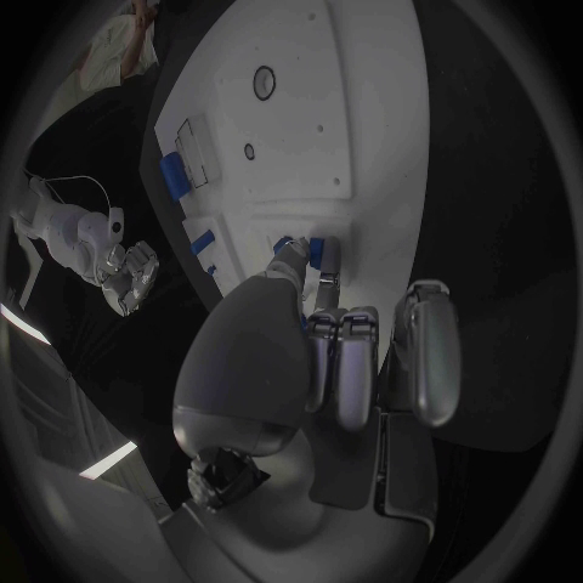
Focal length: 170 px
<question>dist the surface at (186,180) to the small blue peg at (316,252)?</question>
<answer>22.8 centimetres</answer>
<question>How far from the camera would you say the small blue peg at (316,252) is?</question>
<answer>13.1 centimetres</answer>
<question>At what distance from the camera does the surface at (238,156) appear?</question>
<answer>13.1 centimetres</answer>
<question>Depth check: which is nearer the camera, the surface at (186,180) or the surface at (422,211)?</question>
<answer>the surface at (422,211)</answer>
